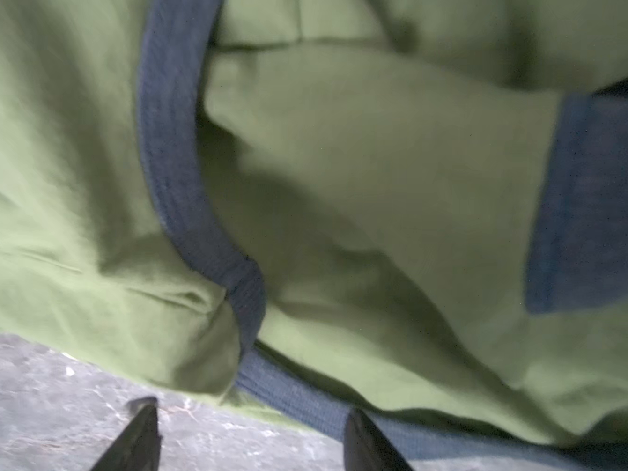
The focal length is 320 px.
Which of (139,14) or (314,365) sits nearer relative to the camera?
(139,14)

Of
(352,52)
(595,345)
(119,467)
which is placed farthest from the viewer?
(595,345)

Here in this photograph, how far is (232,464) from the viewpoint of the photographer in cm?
16.1

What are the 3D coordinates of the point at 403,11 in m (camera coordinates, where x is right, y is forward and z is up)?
(0.021, 0.085, 0.053)

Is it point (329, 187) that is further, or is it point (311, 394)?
point (311, 394)

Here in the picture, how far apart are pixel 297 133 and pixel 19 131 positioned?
0.07 meters

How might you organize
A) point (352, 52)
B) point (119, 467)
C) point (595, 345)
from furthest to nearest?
point (595, 345) → point (352, 52) → point (119, 467)

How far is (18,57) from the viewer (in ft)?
0.21

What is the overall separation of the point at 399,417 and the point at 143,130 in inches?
5.17

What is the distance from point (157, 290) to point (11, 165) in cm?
5.0

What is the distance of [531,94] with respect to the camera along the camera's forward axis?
0.276 ft

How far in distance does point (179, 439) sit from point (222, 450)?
0.03 metres

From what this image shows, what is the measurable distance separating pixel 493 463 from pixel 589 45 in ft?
0.44

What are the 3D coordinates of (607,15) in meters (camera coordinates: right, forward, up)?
(0.066, 0.088, 0.048)

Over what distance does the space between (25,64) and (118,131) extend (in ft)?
0.08

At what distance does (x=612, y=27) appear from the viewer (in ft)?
0.29

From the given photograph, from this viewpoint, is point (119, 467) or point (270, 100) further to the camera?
point (270, 100)

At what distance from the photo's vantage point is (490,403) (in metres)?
0.12

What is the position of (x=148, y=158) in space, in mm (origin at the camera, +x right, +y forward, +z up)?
(-47, 82, 20)

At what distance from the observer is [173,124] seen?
82 millimetres

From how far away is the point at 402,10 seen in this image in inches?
3.36

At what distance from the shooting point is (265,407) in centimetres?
13.7

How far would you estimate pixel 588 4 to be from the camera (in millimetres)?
88
